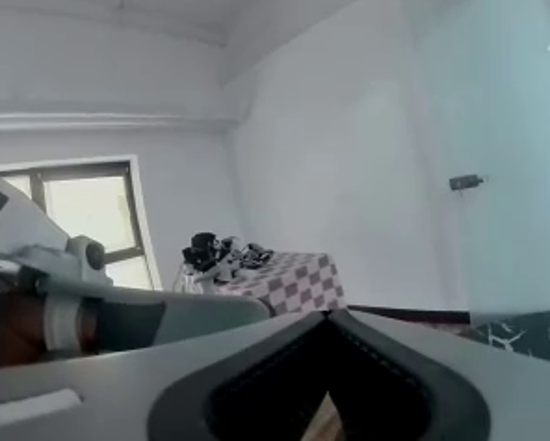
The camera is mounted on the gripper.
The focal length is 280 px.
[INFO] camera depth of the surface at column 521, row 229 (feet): 4
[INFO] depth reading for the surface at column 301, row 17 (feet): 7
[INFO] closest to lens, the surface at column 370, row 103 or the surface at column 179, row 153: surface at column 370, row 103
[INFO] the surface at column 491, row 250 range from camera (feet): 5
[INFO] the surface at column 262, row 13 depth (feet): 8
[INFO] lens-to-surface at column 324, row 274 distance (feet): 5
